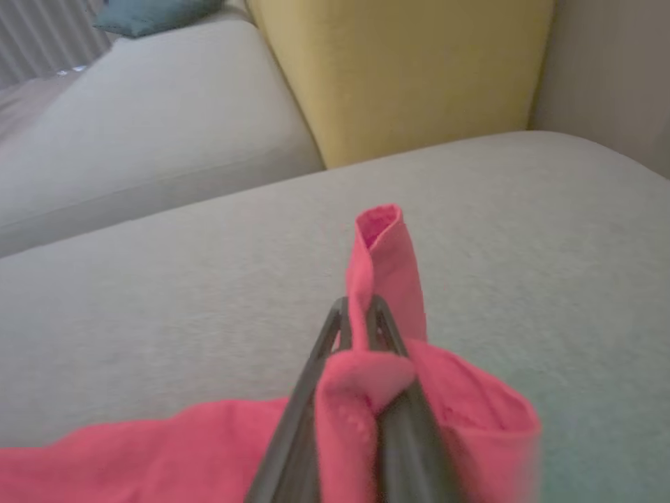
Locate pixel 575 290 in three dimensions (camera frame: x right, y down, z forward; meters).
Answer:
(0.152, 0.024, 0.206)

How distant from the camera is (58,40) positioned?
9.393 ft

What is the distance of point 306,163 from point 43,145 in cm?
43.5

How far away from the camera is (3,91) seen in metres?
2.867

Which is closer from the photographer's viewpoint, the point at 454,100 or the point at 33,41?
the point at 454,100

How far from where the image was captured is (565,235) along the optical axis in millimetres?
244

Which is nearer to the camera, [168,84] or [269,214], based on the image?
[269,214]

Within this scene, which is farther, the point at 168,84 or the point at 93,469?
the point at 168,84

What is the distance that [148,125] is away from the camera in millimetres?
570

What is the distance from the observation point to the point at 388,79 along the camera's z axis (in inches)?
16.67

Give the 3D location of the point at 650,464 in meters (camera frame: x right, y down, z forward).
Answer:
(0.140, 0.094, 0.133)

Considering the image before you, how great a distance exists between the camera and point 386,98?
1.436ft

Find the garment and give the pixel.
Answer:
(390, 265)

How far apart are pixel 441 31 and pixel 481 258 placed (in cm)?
30.0

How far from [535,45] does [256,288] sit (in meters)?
0.463

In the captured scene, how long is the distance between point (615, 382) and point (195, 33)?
4.449ft

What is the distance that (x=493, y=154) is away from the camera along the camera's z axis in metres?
0.358

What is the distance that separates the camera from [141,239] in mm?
318
